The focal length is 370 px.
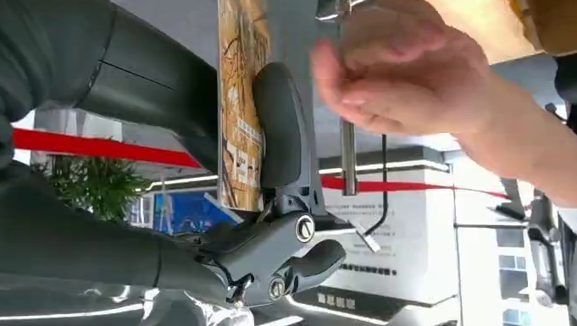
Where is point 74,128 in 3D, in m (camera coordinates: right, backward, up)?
(-1.890, -3.113, 0.306)

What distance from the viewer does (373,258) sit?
557.7 cm

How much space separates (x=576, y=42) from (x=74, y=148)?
793 millimetres

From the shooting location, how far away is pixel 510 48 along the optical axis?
1.746ft

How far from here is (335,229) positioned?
1.32 metres

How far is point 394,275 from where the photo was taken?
5.34m

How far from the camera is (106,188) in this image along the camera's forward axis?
2639 millimetres

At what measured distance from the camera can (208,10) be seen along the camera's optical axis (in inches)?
68.65

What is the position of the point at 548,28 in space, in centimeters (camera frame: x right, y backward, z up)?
(15.3, -22.2, 7.9)

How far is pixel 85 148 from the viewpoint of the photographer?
0.74 meters

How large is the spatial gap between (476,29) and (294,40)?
0.96m

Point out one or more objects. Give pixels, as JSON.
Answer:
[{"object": "thin yellowish printed card", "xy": [239, 84]}]

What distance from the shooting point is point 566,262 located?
1635 millimetres
